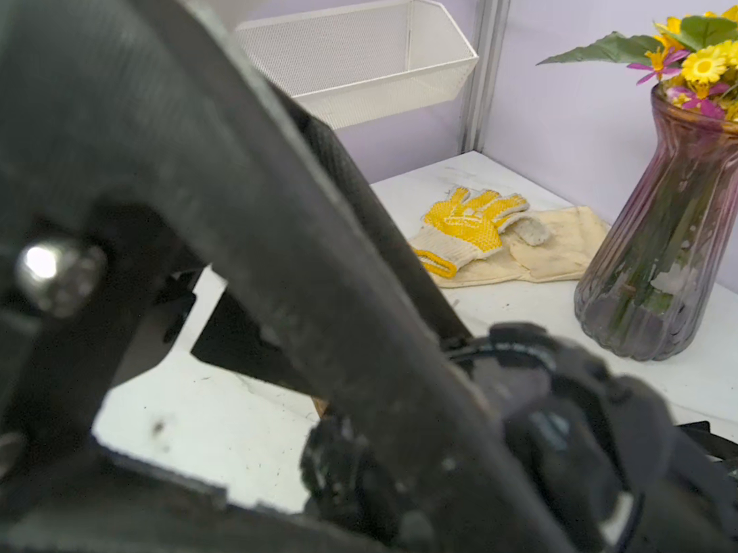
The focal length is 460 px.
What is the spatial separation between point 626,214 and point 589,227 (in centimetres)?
18.2

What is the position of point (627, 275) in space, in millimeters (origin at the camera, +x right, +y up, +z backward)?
(227, 1, -432)

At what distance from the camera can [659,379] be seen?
439mm

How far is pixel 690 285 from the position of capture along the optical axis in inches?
15.96

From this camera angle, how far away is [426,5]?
0.59 m

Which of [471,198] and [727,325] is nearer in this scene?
[727,325]

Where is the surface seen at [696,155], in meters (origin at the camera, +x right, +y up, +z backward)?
(0.236, 0.082, -0.358)

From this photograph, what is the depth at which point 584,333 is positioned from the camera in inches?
18.82

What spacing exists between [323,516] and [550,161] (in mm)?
712

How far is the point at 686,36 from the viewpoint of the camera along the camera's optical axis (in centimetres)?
35.1

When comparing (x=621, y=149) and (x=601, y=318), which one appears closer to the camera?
(x=601, y=318)

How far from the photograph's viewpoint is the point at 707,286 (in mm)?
415

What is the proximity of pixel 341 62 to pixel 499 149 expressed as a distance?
31.4cm

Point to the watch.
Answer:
(576, 414)

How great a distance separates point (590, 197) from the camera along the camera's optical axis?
0.66m

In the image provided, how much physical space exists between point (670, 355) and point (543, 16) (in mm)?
453

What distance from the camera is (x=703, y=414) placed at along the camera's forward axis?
41.3 cm

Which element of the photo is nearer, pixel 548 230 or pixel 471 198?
pixel 548 230
